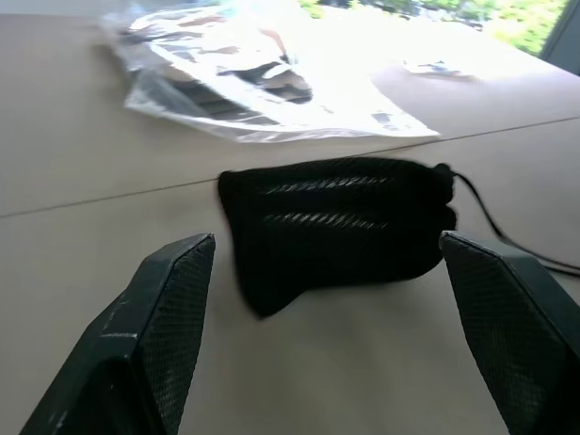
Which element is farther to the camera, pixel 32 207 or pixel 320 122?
pixel 320 122

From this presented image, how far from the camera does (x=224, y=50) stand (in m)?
0.347

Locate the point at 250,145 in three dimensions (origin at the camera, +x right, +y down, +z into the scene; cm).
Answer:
(-3.1, -5.8, 30.0)

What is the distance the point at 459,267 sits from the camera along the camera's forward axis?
0.299 feet

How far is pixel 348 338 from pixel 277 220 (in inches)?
2.62

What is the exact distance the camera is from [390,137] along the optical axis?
32.7cm

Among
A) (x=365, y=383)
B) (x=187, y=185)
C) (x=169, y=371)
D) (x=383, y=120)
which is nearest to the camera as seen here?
(x=169, y=371)

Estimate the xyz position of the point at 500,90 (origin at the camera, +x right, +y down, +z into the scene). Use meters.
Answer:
(0.256, -0.154, 0.443)

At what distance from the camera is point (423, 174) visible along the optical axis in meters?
0.187

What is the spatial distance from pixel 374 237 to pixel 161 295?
0.136 metres

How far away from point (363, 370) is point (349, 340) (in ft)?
0.053

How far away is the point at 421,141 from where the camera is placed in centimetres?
32.6

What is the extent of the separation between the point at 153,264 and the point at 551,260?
0.251 meters

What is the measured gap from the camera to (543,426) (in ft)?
0.203

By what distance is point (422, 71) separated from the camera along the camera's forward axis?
45.3 cm

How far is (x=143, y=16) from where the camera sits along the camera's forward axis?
1.297ft

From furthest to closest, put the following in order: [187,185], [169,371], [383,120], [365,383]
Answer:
[383,120] → [187,185] → [365,383] → [169,371]

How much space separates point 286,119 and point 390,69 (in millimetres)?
206

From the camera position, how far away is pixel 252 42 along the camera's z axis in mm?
369

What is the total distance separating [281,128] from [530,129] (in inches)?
10.30

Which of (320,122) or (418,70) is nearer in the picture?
(320,122)

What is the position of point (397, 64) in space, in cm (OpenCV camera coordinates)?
(13.6, -19.3, 46.2)
